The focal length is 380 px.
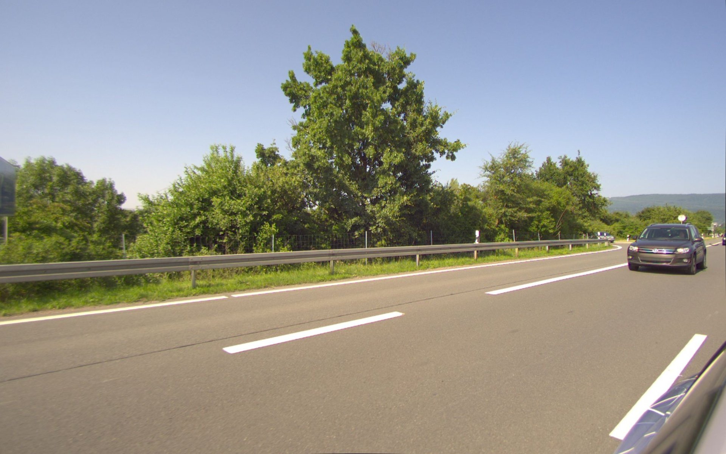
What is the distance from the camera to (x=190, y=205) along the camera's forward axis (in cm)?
1211

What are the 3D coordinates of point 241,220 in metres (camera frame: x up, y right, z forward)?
(0.06, -3.72, 11.93)

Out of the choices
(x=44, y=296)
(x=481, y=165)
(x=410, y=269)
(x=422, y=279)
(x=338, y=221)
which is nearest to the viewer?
(x=44, y=296)

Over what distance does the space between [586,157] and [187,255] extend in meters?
45.1

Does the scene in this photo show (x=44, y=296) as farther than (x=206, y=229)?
No

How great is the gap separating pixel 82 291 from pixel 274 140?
897 centimetres

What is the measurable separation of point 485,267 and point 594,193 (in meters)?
36.1

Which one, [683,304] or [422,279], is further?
[422,279]

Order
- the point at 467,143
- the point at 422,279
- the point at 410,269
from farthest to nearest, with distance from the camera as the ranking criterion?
the point at 467,143 → the point at 410,269 → the point at 422,279

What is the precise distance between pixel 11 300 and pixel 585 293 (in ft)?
38.2

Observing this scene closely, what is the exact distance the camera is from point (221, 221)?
1112cm

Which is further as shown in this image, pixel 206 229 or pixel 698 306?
pixel 206 229

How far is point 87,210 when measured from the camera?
1778 centimetres

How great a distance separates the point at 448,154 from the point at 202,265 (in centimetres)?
1106

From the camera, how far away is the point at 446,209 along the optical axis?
20.7m

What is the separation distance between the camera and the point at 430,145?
16.1 m

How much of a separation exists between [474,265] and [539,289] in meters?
5.78

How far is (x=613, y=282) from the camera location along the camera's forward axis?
10018mm

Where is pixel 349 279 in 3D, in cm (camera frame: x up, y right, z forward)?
(-157, -25, 1082)

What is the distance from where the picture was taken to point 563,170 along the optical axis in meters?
40.1

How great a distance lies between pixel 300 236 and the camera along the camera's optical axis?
1456 centimetres

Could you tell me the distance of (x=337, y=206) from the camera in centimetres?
1634

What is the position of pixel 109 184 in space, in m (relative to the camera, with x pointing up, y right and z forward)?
(1.97, -13.20, 19.90)
